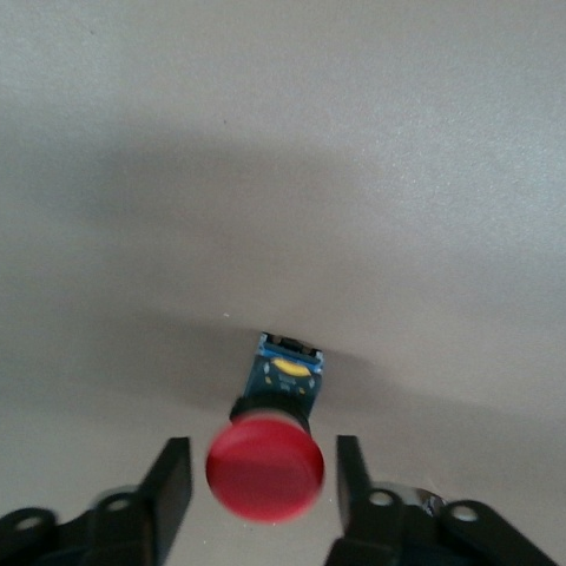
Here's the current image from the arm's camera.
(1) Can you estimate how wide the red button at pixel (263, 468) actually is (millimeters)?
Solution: 37
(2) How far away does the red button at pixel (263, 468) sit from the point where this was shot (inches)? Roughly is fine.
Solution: 6
